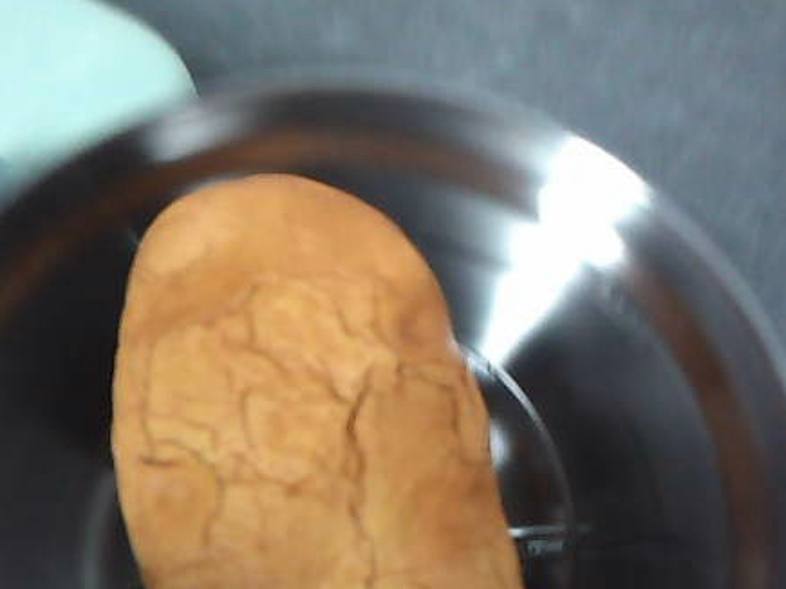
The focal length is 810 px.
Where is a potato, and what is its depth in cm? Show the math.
Location: (317, 506)
Edge pixels: (135, 549), (493, 472)
Apparent size = sqrt((493 - 135)^2 + (549 - 472)^2) = 366 px
True size: about 4.7 cm
Distance from the camera = focal length * true size / apparent size = 810 * 4.7 / 366 = 10.4 cm
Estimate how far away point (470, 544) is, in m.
0.099
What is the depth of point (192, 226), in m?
0.112
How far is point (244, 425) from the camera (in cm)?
9.9
